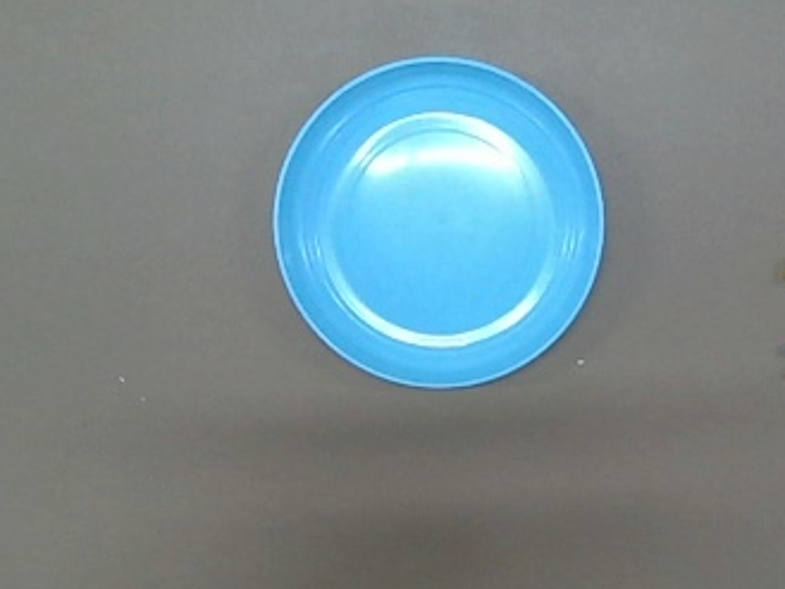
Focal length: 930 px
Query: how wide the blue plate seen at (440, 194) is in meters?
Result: roughly 0.20 m
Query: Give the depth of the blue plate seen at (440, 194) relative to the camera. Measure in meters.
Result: roughly 0.56 m
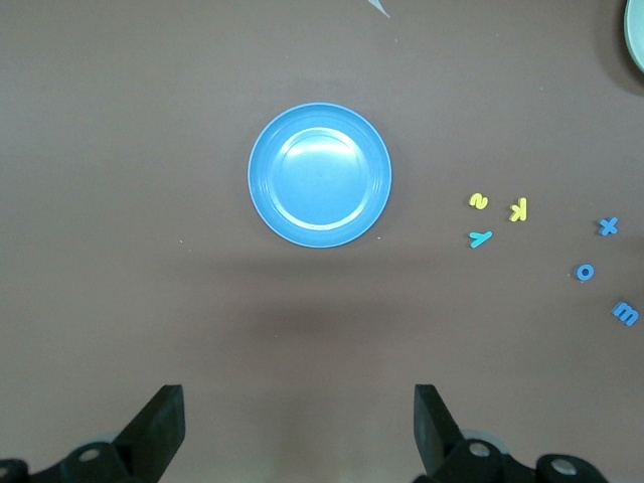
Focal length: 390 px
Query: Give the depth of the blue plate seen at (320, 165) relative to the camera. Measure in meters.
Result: roughly 0.55 m
